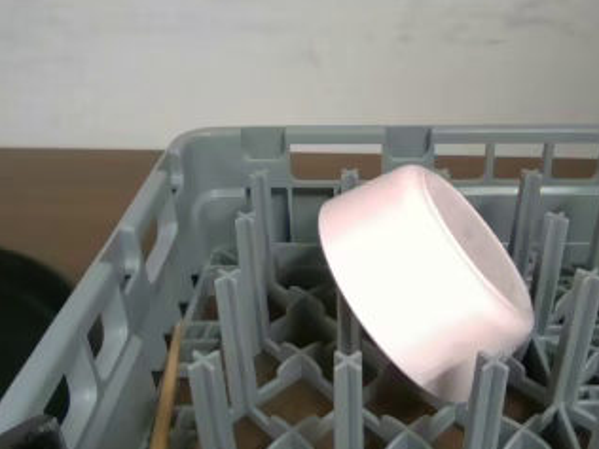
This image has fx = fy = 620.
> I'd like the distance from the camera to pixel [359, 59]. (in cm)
58.5 centimetres.
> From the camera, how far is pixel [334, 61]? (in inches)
23.2 inches.
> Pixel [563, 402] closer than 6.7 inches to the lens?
No.
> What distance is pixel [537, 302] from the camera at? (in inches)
13.8 inches.
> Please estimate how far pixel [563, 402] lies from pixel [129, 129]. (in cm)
50.3 centimetres.
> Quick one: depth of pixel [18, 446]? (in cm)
8.6 centimetres.
